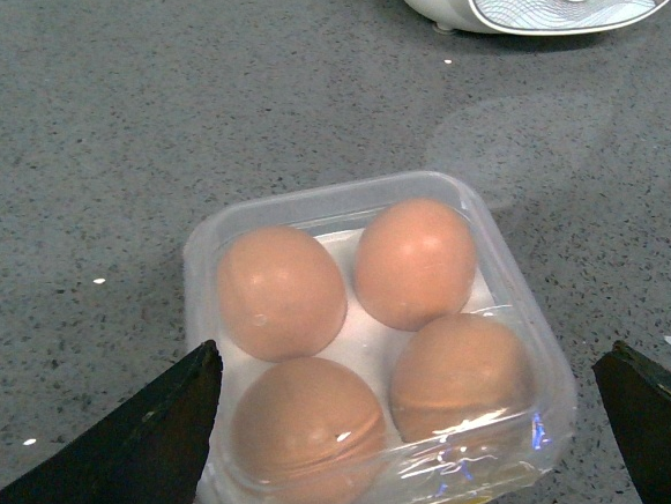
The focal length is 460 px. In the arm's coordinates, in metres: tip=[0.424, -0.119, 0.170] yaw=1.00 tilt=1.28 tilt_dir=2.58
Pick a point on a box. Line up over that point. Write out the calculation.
Box: at (439, 461)
Spot straight below the gripper: (402, 411)
Gap right in the image ≈ 0.009 m
Gap up in the image ≈ -0.011 m
Image right, in the arm's axes = (cos(yaw), sin(yaw)) = (cos(1.00), sin(1.00)) = (0.540, 0.841)
Image up, in the arm's axes = (-sin(yaw), cos(yaw)) = (-0.841, 0.540)
Move = gap right × image right + gap up × image up = 0.009 × (0.540, 0.841) + (-0.011) × (-0.841, 0.540) = (0.014, 0.002) m
Target = tip + move = (0.424, -0.119) + (0.014, 0.002) = (0.438, -0.117) m
Distance to move = √(0.014² + 0.002²) = 0.014 m
Lined up before the move (within 0.02 m)? 0.014 < 0.02, so yes
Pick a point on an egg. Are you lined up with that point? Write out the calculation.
Egg: at (416, 253)
Spot straight below the gripper: (402, 411)
Gap right in the image ≈ 0.006 m
Gap up in the image ≈ 0.043 m
Image right, in the arm's axes = (cos(yaw), sin(yaw)) = (cos(1.00), sin(1.00)) = (0.540, 0.841)
Image up, in the arm's axes = (-sin(yaw), cos(yaw)) = (-0.841, 0.540)
Move = gap right × image right + gap up × image up = 0.006 × (0.540, 0.841) + 0.043 × (-0.841, 0.540) = (-0.033, 0.028) m
Target = tip + move = (0.424, -0.119) + (-0.033, 0.028) = (0.391, -0.091) m
Distance to move = √((-0.033)² + 0.028²) = 0.043 m
Lined up (within 0.02 m)? 0.043 ≥ 0.02, so no
